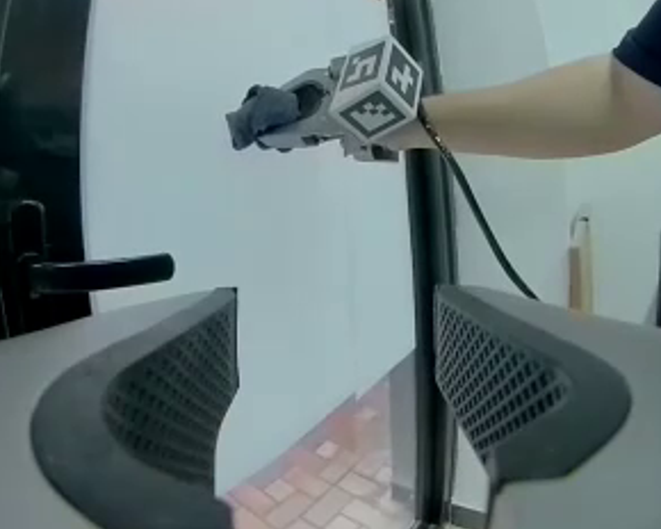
the surface at [566, 17] distance from the surface at [197, 60]: 121.6 centimetres.
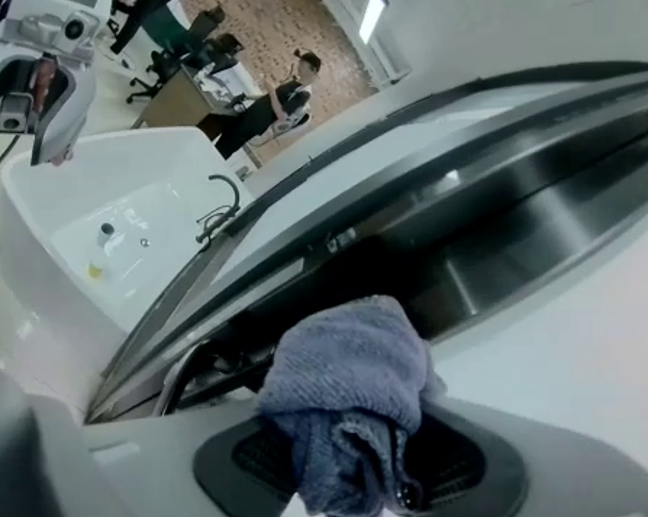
the cloth at pixel [347, 383] distance from the surface at [347, 151]: 178.4 centimetres.
